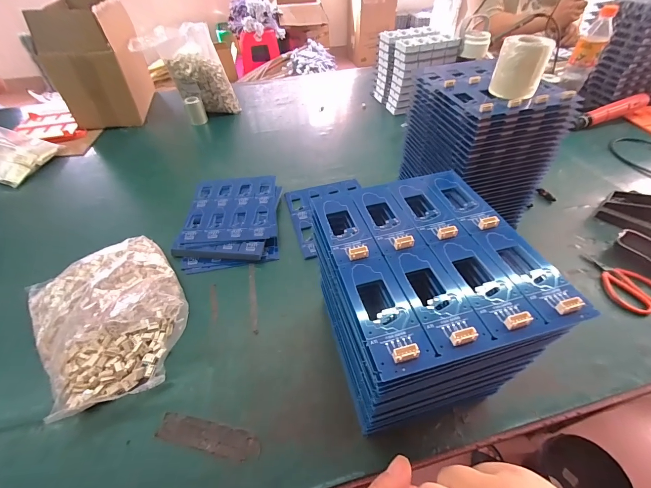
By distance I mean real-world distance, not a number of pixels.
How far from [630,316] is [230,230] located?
0.633m

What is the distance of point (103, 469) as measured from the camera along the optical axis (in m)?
0.337

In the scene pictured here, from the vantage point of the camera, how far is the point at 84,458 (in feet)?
1.137

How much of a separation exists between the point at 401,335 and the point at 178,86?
0.917 m

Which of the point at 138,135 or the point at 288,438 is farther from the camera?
the point at 138,135

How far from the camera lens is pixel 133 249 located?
0.491m

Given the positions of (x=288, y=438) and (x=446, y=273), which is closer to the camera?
(x=446, y=273)

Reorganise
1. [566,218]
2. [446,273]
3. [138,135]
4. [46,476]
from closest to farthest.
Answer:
[446,273]
[46,476]
[566,218]
[138,135]

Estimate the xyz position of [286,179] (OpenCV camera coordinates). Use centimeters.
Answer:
(-8.7, -14.7, 68.3)

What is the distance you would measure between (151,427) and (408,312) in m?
0.350

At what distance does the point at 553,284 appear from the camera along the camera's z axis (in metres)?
0.229

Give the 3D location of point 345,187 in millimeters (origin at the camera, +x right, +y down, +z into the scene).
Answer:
(44, -122, 653)

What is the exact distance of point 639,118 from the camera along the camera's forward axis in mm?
817

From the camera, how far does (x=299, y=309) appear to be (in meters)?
0.456

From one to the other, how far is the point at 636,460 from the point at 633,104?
0.993 m

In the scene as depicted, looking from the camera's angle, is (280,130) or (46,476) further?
(280,130)

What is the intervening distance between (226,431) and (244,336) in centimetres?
11.8

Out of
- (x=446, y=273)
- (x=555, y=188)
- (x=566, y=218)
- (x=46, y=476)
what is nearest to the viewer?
(x=446, y=273)

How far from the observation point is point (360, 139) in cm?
77.4

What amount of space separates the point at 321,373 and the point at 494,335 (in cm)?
26.5

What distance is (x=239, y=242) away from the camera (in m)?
0.527

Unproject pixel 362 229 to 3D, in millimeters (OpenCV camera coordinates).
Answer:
(34, -14, 279)

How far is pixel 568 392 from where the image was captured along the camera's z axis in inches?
14.56
